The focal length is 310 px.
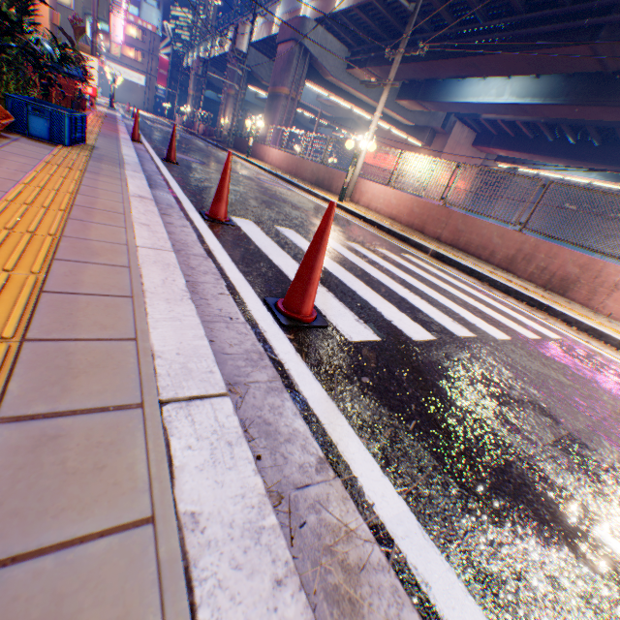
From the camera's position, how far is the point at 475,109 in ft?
71.1

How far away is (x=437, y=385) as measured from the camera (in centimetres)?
209

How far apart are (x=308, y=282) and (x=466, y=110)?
89.4 feet

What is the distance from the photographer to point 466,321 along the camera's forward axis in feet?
12.1

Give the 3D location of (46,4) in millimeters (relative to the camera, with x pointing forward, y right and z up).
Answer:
(5254, -4474, 5180)

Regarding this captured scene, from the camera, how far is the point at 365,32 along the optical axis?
66.4ft

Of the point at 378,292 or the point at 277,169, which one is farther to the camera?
the point at 277,169

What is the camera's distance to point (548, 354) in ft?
11.8

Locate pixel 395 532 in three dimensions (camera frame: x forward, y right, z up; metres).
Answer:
(1.07, 0.30, -0.77)

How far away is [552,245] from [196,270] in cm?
812

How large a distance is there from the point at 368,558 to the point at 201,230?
3.34 m

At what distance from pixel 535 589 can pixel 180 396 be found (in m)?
1.36

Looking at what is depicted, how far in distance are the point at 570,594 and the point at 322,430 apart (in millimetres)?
1011

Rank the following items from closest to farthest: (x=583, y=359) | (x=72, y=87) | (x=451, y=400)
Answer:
(x=451, y=400), (x=583, y=359), (x=72, y=87)

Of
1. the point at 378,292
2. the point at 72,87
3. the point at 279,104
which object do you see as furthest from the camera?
the point at 279,104

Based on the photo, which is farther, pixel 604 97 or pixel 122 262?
pixel 604 97

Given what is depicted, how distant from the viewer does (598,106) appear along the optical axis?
1529 centimetres

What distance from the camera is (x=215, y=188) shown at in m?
6.38

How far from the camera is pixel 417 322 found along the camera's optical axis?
10.1 feet

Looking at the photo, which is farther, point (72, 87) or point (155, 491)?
point (72, 87)

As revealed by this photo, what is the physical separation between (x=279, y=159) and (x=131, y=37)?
55.5m

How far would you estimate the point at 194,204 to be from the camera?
176 inches

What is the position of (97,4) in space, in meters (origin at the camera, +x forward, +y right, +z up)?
(12.29, -8.43, 12.12)
